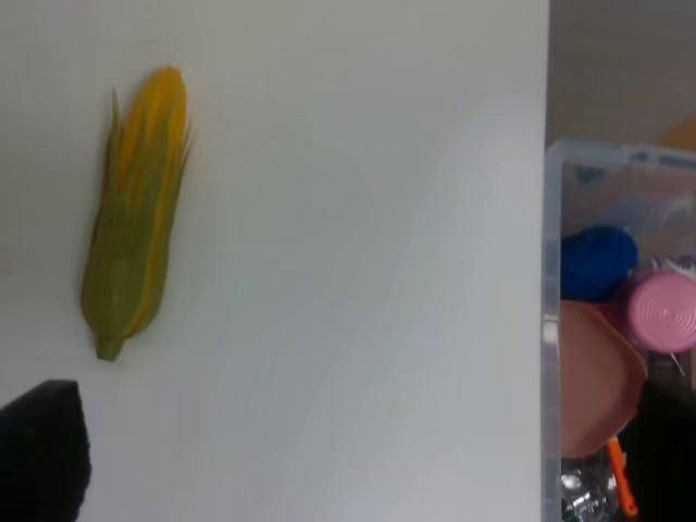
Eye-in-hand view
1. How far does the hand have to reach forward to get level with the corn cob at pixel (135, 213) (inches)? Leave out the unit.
11.9
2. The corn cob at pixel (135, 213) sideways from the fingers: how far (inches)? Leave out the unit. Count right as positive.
-5.4
